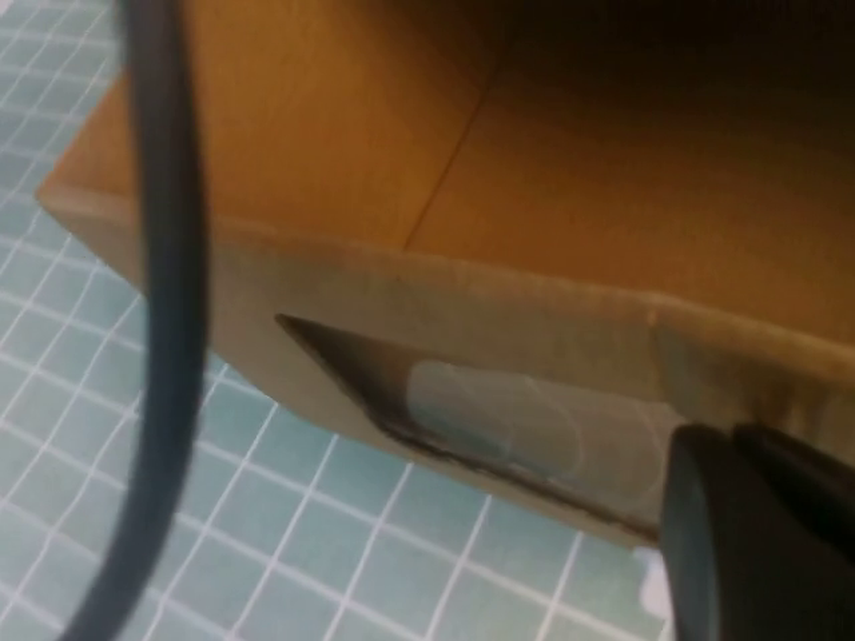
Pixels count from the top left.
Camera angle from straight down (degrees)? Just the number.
37
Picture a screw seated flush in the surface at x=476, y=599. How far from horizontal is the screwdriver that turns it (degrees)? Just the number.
90
